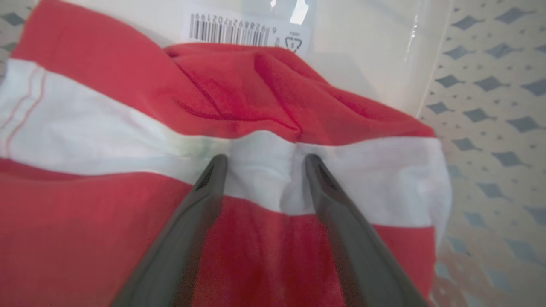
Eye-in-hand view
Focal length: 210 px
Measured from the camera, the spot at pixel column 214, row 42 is 11.4 centimetres away.
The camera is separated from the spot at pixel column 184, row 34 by 11.2 centimetres.
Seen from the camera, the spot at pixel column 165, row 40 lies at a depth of 11.2 centimetres.
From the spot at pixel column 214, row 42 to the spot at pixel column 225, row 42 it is 0.6 centimetres.
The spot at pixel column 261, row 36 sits 11.5 centimetres from the camera.
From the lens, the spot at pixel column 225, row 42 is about 11.5 centimetres away.
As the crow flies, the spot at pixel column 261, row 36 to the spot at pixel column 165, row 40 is 5.3 centimetres.
